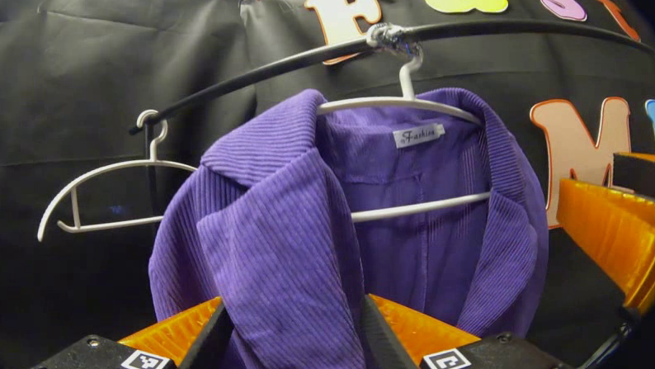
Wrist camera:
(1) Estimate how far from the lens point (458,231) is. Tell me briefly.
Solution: From the lens, point (458,231) is about 21.8 cm away.
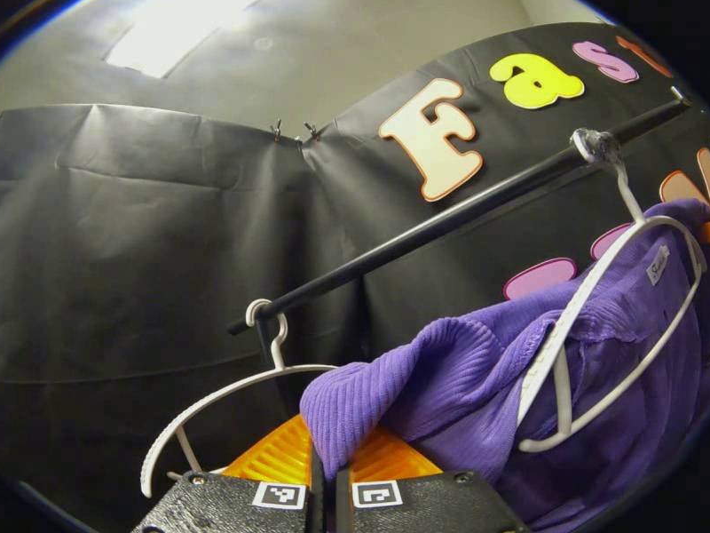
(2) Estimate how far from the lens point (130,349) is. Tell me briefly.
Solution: From the lens, point (130,349) is about 25.5 cm away.
